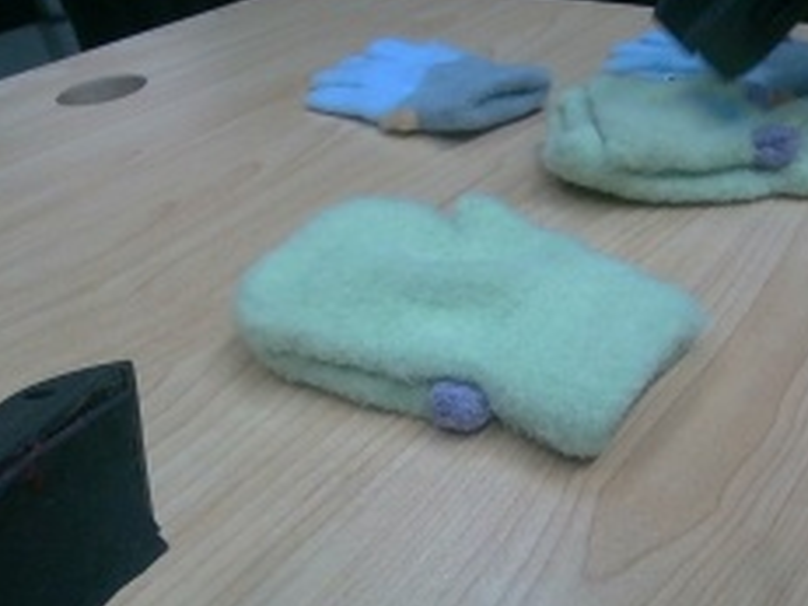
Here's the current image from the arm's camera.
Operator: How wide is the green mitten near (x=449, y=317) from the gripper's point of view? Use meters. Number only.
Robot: 0.107
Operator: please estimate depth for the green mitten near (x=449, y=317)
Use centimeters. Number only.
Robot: 19.3
